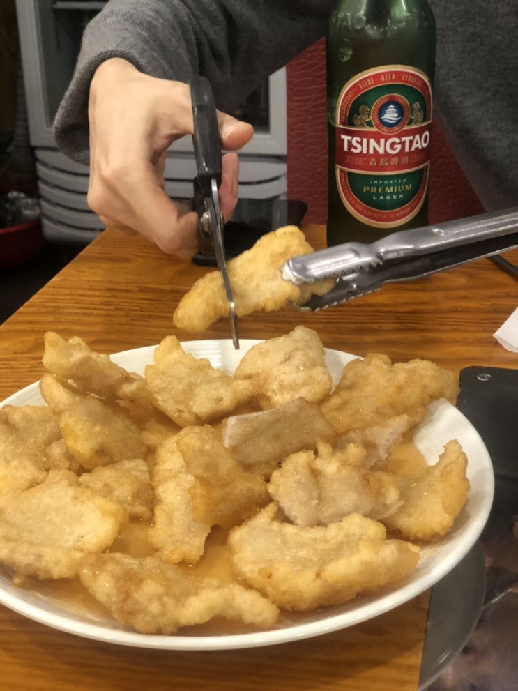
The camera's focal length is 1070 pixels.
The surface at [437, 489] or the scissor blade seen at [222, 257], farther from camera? the scissor blade seen at [222, 257]
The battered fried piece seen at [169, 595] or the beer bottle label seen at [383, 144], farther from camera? the beer bottle label
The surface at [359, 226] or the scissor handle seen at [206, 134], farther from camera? the surface at [359, 226]
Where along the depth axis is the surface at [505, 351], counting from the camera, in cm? 71.7 cm
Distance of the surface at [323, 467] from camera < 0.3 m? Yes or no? no
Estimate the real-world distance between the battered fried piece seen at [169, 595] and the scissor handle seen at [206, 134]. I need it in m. 0.306 m
